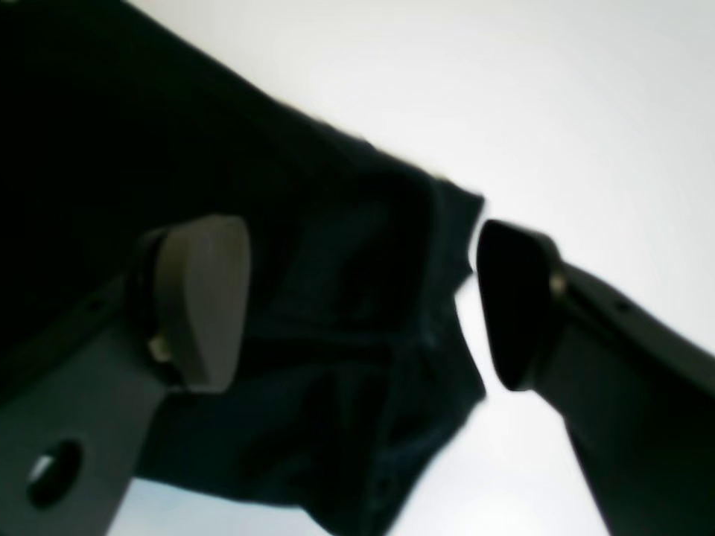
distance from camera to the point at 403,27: 19.8cm.
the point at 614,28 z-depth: 22.9cm.
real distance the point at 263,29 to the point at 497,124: 11.9cm.
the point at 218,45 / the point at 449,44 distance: 11.0cm.
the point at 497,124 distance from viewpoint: 20.4cm.
